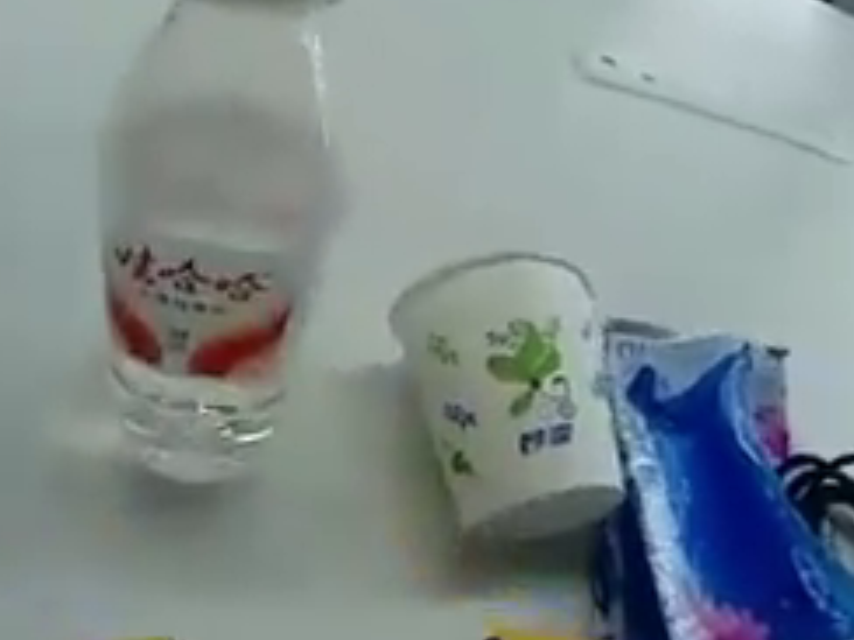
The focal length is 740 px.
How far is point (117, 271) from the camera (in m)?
0.162
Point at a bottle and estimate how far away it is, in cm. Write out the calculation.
Pixel: (215, 190)
Endpoints: (98, 180), (340, 187)
Apparent size = sqrt((340 - 98)**2 + (187 - 180)**2) = 242 px
Real size ~ 5.1 cm
Distance = focal length * real size / apparent size = 740 * 5.1 / 242 = 15.6 cm
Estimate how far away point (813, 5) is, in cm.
95.9
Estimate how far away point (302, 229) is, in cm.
15.6
